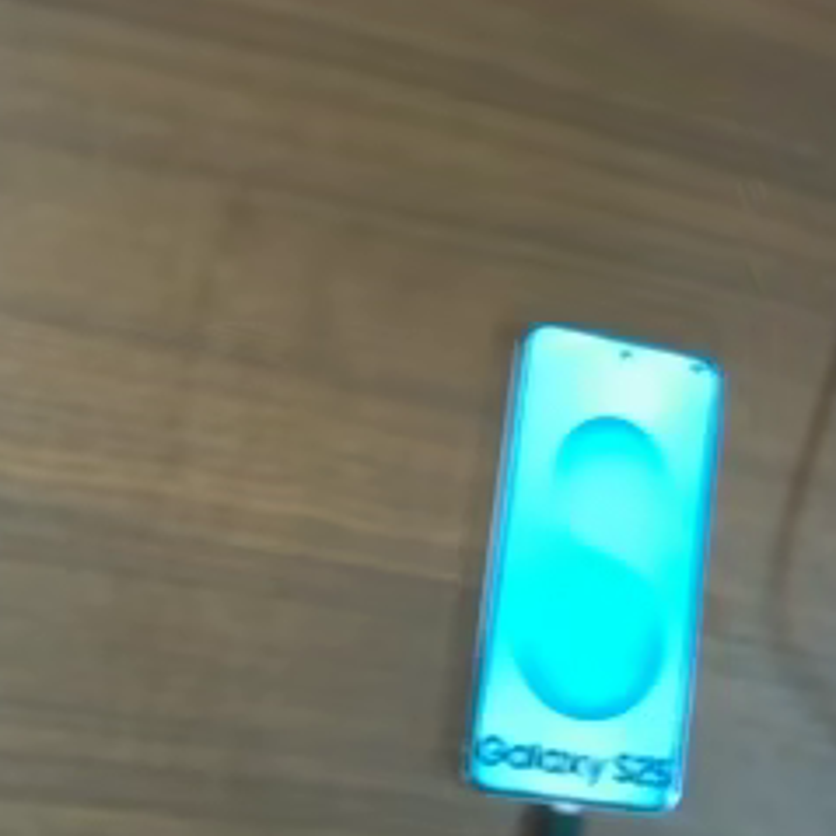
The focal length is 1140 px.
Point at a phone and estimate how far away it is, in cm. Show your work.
Pixel: (589, 624)
Edge pixels: (571, 804), (618, 341)
Apparent span = √((618 - 571)² + (804 - 341)²) = 465 px
True span ≈ 14.5 cm
Distance = focal length × true span / apparent span = 1140 × 14.5 / 465 = 35.5 cm
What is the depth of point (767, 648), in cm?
37.5
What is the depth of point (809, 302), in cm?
39.1
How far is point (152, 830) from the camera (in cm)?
32.2
